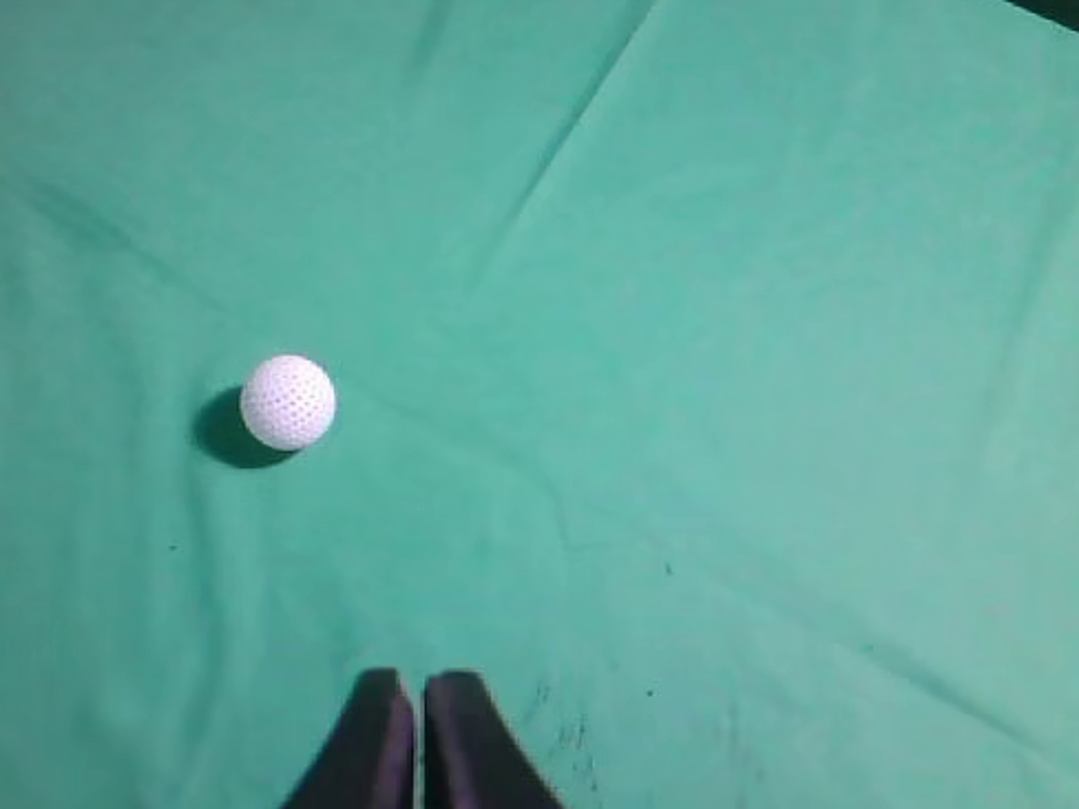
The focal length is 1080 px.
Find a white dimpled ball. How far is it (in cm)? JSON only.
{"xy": [288, 394], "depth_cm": 45.3}
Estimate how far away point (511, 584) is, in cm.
46.1
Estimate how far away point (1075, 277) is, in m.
0.52
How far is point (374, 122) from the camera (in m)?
0.55
